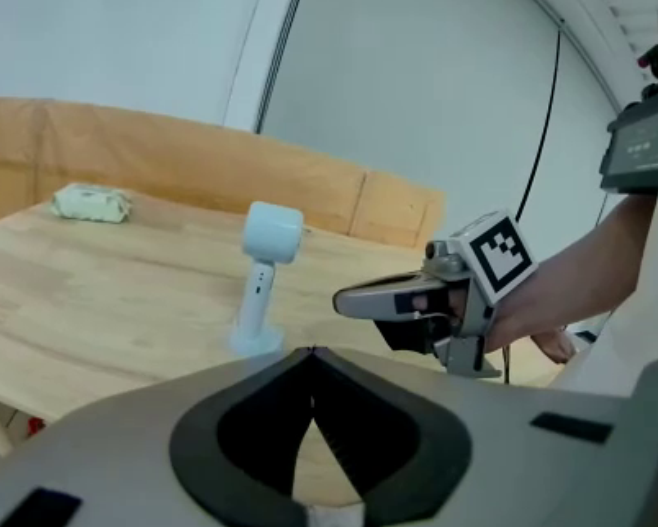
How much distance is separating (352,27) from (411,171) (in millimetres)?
743

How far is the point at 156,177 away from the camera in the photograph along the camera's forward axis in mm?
662

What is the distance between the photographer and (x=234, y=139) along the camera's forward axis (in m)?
0.688

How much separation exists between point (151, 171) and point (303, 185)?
521 mm

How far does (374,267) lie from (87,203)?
28.66 inches

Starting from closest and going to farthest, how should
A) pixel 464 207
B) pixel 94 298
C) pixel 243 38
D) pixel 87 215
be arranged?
pixel 94 298 → pixel 87 215 → pixel 243 38 → pixel 464 207

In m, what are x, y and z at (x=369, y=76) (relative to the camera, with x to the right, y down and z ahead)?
(0.197, -0.832, 0.917)

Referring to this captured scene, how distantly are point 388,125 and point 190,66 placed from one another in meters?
0.873

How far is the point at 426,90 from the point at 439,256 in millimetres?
1176

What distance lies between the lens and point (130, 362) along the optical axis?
0.206 m

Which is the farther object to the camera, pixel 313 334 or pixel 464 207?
pixel 464 207

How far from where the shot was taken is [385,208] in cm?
95.7

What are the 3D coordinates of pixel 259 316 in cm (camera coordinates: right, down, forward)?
(-8.0, 6.3, 28.0)

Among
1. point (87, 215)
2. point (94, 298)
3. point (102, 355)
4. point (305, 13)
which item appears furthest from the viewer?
point (305, 13)

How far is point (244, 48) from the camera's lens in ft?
1.940

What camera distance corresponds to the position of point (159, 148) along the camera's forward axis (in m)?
0.627

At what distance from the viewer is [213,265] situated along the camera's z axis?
439 millimetres

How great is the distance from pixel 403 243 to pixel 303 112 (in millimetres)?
713

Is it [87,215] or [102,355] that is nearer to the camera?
[102,355]

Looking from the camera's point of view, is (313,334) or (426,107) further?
(426,107)

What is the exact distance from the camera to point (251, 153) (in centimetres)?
72.2

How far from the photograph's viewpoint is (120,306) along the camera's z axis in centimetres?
26.1

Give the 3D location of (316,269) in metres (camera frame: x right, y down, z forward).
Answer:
(-0.028, 0.014, 0.574)
